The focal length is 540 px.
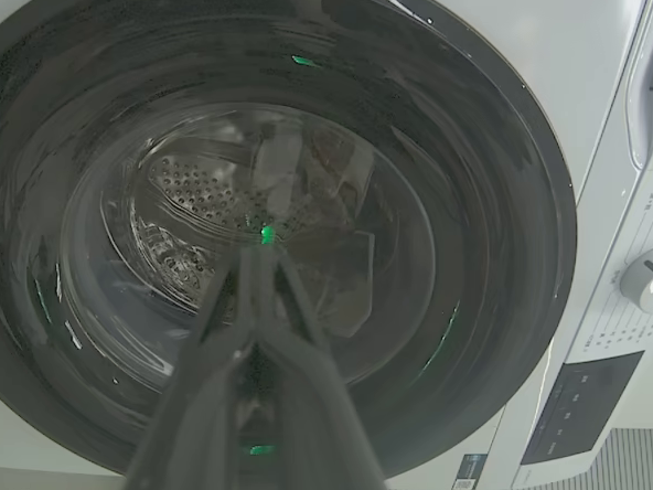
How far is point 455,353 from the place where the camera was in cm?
47.3

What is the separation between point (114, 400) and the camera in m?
0.492

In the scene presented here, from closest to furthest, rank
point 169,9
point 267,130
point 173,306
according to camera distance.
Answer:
point 169,9 < point 267,130 < point 173,306

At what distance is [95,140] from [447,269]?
0.285 metres

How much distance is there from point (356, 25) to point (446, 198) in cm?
14.3

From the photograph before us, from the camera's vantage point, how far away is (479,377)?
1.576 feet

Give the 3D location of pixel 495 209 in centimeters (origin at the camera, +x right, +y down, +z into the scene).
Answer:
(12.1, -2.6, 40.4)

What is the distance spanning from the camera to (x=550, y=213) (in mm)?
407

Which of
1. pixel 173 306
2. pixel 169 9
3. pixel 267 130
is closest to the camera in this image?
pixel 169 9

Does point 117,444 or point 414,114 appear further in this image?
point 117,444

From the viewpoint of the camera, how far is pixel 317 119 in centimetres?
37.8

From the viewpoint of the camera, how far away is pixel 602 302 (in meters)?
0.531

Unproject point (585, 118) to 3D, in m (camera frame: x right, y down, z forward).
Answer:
(0.190, -0.094, 0.417)

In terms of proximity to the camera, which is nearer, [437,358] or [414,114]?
[414,114]

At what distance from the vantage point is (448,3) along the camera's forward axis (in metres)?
0.344

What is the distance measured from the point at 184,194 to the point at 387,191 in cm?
17.3

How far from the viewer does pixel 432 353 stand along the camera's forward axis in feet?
1.572

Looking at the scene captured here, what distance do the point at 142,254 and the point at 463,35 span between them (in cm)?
32.6

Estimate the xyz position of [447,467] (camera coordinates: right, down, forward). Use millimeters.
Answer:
(133, 248, 626)

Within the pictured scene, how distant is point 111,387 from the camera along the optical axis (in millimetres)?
489

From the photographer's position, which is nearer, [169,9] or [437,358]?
[169,9]

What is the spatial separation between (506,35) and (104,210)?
0.330m

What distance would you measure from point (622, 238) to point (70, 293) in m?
0.480
